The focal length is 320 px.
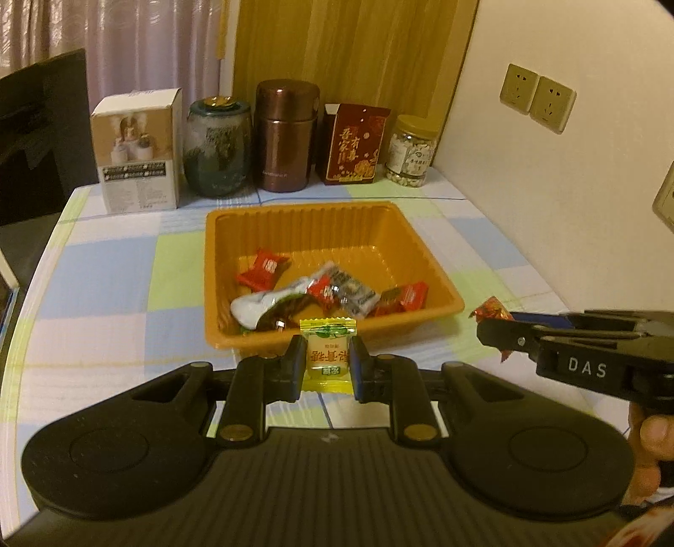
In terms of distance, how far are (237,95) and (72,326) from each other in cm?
46.7

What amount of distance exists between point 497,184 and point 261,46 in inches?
21.31

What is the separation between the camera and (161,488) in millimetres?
39

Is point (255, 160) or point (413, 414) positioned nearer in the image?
point (413, 414)

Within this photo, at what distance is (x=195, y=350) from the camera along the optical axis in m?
0.308

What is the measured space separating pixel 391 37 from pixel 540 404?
66.7 centimetres

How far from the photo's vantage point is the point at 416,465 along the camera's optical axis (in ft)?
0.164

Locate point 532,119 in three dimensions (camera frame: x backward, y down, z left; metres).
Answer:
(-0.460, -0.280, -0.388)

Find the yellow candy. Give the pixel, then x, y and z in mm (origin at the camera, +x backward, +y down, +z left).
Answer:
[327,356], at (-150, 44, 0)

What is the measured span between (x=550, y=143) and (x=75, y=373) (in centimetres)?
78.6

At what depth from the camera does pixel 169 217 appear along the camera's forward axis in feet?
1.513

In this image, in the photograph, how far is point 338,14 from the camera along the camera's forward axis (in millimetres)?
441

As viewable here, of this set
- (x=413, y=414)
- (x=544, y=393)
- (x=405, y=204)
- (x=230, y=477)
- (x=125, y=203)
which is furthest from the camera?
(x=405, y=204)

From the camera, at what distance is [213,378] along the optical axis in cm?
9.2

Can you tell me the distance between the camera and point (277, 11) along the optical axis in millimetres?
408

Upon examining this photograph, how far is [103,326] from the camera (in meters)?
0.298

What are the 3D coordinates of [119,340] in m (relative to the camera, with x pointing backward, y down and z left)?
(-0.292, 0.084, 0.238)

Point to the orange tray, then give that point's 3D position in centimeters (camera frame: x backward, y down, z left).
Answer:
(422, 250), at (-39.1, -2.0, -11.9)

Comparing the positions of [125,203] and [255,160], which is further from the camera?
[255,160]
